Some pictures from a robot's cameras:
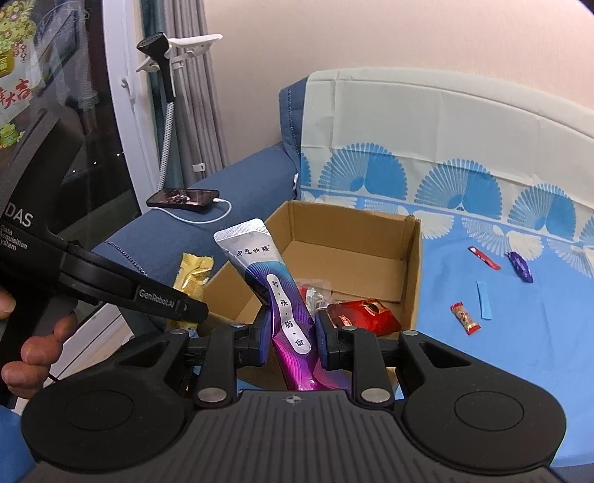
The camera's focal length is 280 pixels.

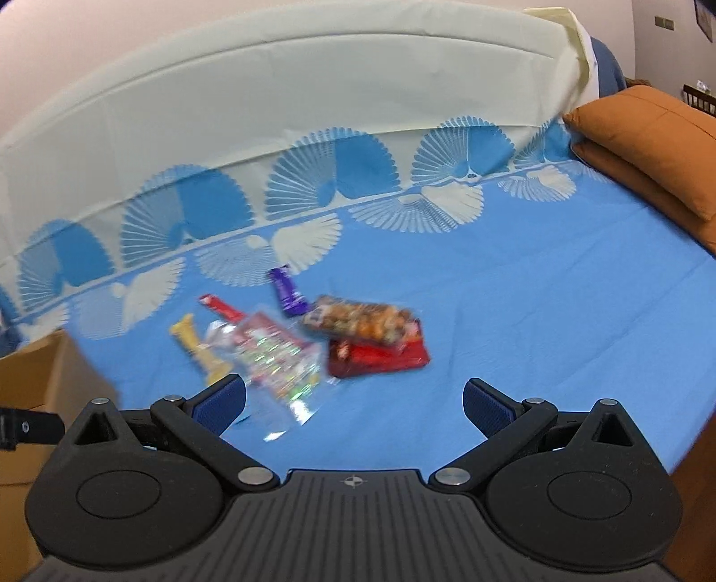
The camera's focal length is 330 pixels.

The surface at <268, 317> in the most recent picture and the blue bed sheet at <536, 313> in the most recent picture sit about 34.5cm from each other.
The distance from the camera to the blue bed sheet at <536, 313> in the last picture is 38.0cm.
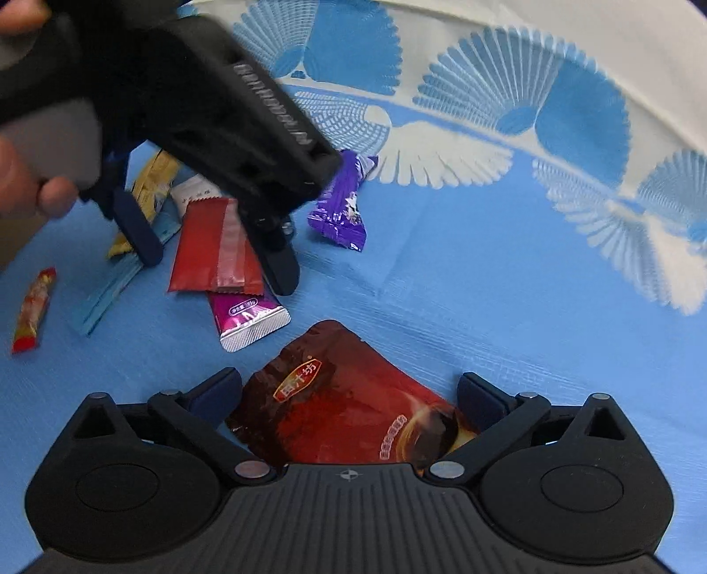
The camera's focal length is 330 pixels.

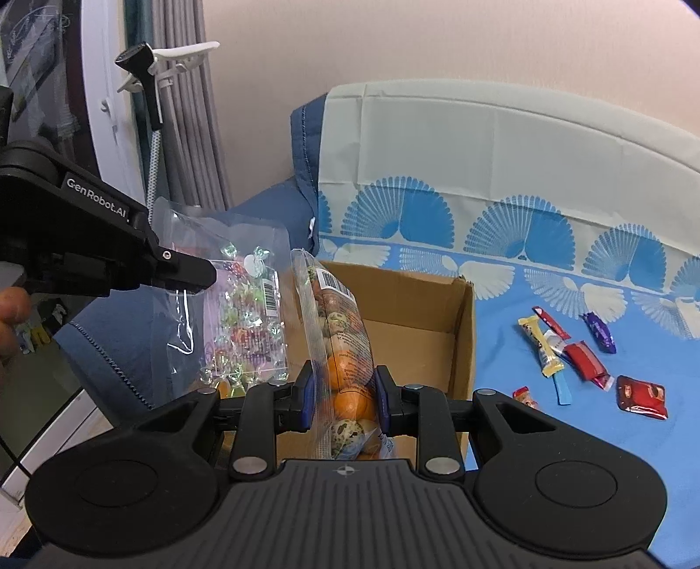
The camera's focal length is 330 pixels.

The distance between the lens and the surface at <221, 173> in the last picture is 108.9cm.
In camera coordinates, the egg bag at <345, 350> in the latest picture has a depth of 13.5cm.
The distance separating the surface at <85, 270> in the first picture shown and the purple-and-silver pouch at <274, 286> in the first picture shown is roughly 9.7cm.
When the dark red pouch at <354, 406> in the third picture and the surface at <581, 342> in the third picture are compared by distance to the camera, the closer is the dark red pouch at <354, 406> in the third picture.
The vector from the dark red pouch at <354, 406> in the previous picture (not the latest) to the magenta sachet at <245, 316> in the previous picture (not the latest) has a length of 7.2cm.
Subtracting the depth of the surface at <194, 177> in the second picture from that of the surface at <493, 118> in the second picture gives 10.9cm.
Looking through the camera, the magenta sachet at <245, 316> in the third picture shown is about 16.2cm away.
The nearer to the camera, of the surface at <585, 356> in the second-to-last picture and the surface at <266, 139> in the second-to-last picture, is the surface at <266, 139> in the second-to-last picture.
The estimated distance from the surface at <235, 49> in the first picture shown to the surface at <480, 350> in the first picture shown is 129.5cm.
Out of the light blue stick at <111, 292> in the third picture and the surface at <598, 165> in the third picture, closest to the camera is the light blue stick at <111, 292> in the third picture.
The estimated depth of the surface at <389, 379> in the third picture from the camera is 14.6cm.
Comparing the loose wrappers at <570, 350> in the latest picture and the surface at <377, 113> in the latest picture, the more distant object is the surface at <377, 113> in the latest picture.
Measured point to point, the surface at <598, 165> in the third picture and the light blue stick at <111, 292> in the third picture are 48.3cm apart.
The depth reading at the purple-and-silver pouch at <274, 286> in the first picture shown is 14.6cm.
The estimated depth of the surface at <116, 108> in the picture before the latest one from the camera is 8.3cm.
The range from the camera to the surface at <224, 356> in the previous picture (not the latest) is 15.2cm.
